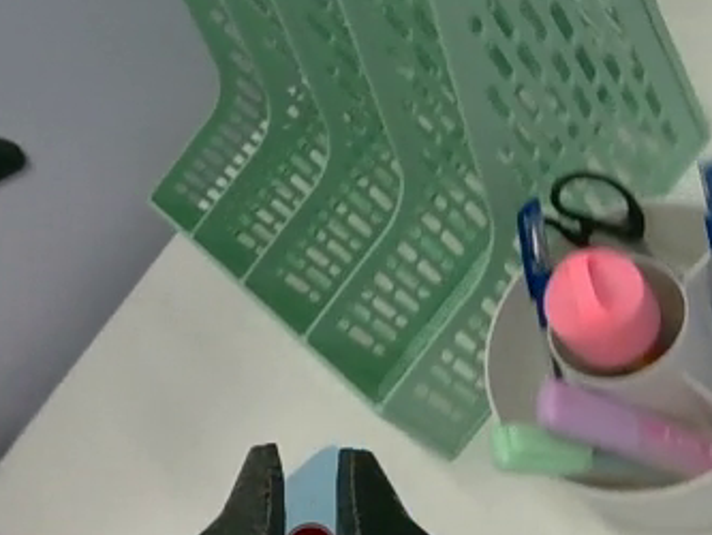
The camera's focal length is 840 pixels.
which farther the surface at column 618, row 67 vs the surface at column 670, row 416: surface at column 618, row 67
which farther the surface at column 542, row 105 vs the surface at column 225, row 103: surface at column 225, row 103
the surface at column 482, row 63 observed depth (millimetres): 394
